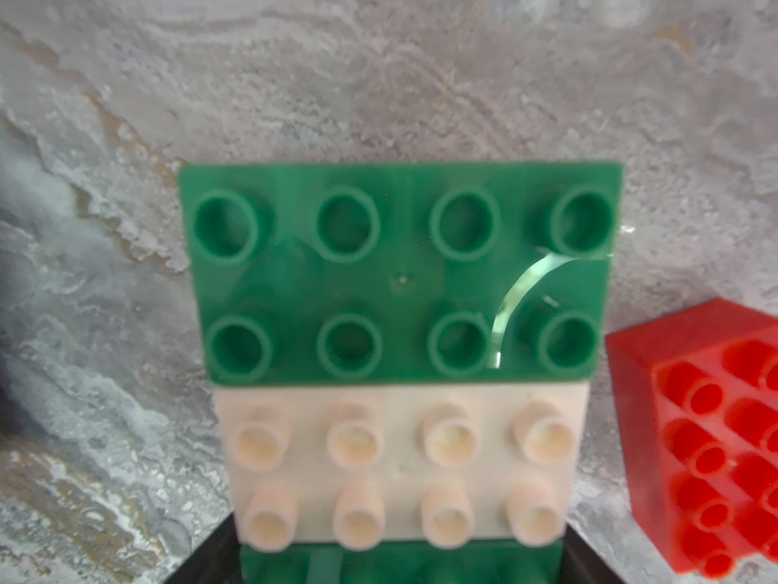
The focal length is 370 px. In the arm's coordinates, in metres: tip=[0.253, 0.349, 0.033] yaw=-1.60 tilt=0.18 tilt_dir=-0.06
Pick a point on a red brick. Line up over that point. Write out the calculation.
Red brick: pixel (703, 437)
Where the gripper would land: (391, 531)
Gap right in the image ≈ 0.073 m
Gap up in the image ≈ 0.028 m
Image right, in the arm's axes = (cos(yaw), sin(yaw)) = (cos(-1.60), sin(-1.60)) = (-0.029, -1.000)
Image up, in the arm's axes = (-sin(yaw), cos(yaw)) = (1.000, -0.029)
Move = gap right * image right + gap up * image up = 0.073 * (-0.029, -1.000) + 0.028 * (1.000, -0.029) = (0.026, -0.074) m
Goal = tip + move = (0.253, 0.349) + (0.026, -0.074) = (0.279, 0.275) m
Length of the move = sqrt(0.026^2 + (-0.074)^2) = 0.078 m
Already lined up (within 0.02 m)? 0.078 >= 0.02, so no
